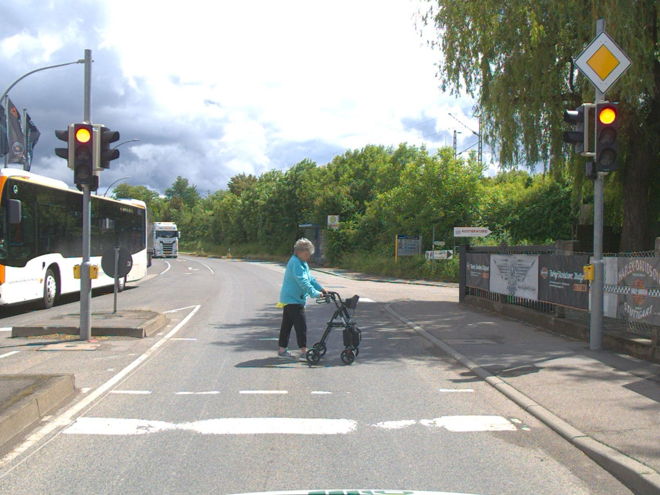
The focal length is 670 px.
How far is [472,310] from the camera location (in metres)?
14.7

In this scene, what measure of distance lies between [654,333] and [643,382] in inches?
61.9

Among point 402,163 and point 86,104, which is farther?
point 402,163

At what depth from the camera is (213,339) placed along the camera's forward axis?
1066cm

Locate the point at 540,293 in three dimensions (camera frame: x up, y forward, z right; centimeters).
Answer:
(-79, 1206, 380)

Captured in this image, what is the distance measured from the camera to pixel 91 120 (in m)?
10.2

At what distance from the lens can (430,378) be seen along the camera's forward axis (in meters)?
7.65

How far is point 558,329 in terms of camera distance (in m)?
11.2

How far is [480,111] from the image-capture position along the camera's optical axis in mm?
19355

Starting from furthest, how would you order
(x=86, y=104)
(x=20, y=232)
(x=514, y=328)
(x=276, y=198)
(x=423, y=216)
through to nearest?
(x=276, y=198)
(x=423, y=216)
(x=20, y=232)
(x=514, y=328)
(x=86, y=104)

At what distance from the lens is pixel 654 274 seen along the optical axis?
27.0 ft

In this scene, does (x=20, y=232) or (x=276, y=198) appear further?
(x=276, y=198)

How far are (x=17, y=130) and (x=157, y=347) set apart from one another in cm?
2635

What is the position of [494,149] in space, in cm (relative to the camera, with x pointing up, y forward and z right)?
(276, 1967, 485)

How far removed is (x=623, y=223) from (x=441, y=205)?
52.4 feet

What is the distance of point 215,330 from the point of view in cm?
1181

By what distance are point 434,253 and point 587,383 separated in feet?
90.5

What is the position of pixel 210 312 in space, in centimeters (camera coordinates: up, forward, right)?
(-138, 1478, -265)

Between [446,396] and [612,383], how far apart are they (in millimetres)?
1751

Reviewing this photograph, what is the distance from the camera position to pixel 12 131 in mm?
31675

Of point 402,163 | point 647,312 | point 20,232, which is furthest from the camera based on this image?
point 402,163

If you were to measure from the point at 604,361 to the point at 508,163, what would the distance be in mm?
13336

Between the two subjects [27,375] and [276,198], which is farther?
[276,198]
